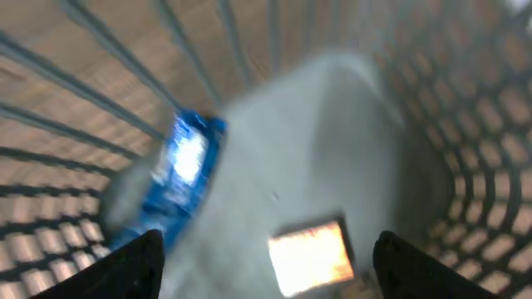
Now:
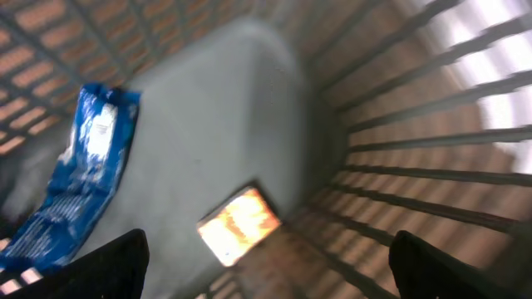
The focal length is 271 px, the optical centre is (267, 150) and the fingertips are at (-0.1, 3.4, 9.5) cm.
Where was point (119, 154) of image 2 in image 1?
[204, 178]
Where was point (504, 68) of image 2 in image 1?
out of view
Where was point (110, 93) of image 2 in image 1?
[202, 121]
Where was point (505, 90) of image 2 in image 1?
out of view
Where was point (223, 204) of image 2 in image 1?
[301, 230]
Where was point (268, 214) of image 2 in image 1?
[345, 260]
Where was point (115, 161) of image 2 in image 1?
[200, 184]
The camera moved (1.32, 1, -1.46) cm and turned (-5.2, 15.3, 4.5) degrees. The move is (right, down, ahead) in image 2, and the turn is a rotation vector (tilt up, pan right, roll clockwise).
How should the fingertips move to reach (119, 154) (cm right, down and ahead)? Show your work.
In image 1: (204, 178)
Lens distortion: small
With the camera's turn undone = (204, 178) rotated by (5.2, -15.3, -4.5) degrees = (123, 163)
Shift in y = 163 - 154 = 9 px, too small to triangulate
Depth by eye ≈ 28.2 cm
Right of the camera ≈ -15.6 cm
Down from the camera ≈ 0.4 cm
Offset = (right, down, depth) - fingertips = (-15.6, 0.4, 28.2) - (-0.1, 3.4, 9.5) = (-15.5, -3.0, 18.7) cm
If I closed now, would that point be between the fingertips? no
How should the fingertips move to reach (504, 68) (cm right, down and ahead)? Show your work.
In image 1: out of view, so can't triangulate
Depth by eye ≈ 18.1 cm
Right of the camera ≈ 16.0 cm
Down from the camera ≈ -5.6 cm
Offset = (right, down, depth) - fingertips = (16.0, -5.6, 18.1) - (-0.1, 3.4, 9.5) = (16.1, -9.0, 8.6) cm
If I closed now, would that point be between the fingertips? no
